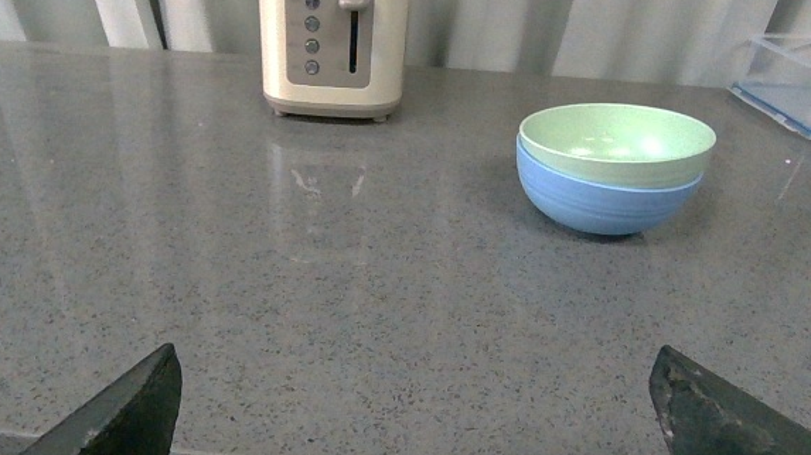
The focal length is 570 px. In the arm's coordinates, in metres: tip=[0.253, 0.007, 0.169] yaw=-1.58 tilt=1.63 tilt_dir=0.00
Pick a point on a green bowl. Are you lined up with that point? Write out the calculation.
Green bowl: at (623, 146)
Spot straight below the gripper: below the picture
Gap right in the picture ≈ 0.212 m
Gap up in the picture ≈ 0.369 m
Picture right, in the arm's axes = (cos(yaw), sin(yaw)) = (cos(-1.58), sin(-1.58)) = (-0.009, -1.000)
Picture up, in the arm's axes = (-sin(yaw), cos(yaw)) = (1.000, -0.009)
Move = gap right · picture right + gap up · picture up = 0.212 · (-0.009, -1.000) + 0.369 · (1.000, -0.009) = (0.367, -0.215) m
Goal = tip + move = (0.253, 0.007) + (0.367, -0.215) = (0.620, -0.208) m
Length of the move = √(0.367² + (-0.215)²) = 0.425 m
Lined up (within 0.02 m)? 0.425 ≥ 0.02, so no
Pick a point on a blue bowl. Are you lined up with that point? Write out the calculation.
Blue bowl: at (579, 204)
Spot straight below the gripper: below the picture
Gap right in the picture ≈ 0.148 m
Gap up in the picture ≈ 0.283 m
Picture right, in the arm's axes = (cos(yaw), sin(yaw)) = (cos(-1.58), sin(-1.58)) = (-0.009, -1.000)
Picture up, in the arm's axes = (-sin(yaw), cos(yaw)) = (1.000, -0.009)
Move = gap right · picture right + gap up · picture up = 0.148 · (-0.009, -1.000) + 0.283 · (1.000, -0.009) = (0.282, -0.151) m
Goal = tip + move = (0.253, 0.007) + (0.282, -0.151) = (0.535, -0.144) m
Length of the move = √(0.282² + (-0.151)²) = 0.320 m
Lined up (within 0.02 m)? 0.320 ≥ 0.02, so no
